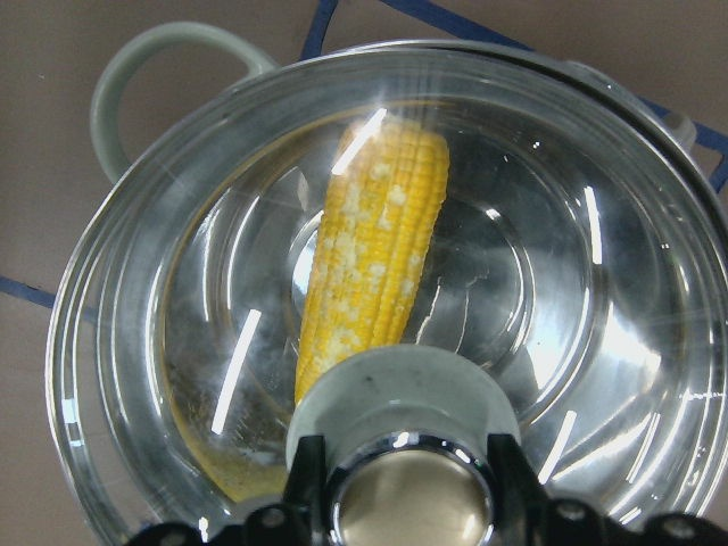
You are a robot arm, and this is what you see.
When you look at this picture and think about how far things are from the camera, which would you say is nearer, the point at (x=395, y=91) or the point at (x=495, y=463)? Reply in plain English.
That's the point at (x=495, y=463).
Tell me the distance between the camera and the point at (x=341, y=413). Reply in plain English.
The point at (x=341, y=413) sits about 6.0 in away.
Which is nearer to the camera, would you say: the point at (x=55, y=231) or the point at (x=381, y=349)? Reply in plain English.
The nearer one is the point at (x=381, y=349).
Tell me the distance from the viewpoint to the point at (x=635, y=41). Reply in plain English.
Roughly 11.2 in from the viewpoint.
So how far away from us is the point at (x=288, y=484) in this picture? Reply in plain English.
The camera is 5.0 in from the point at (x=288, y=484).
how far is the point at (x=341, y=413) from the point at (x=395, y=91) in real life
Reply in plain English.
Looks like 4.3 in.
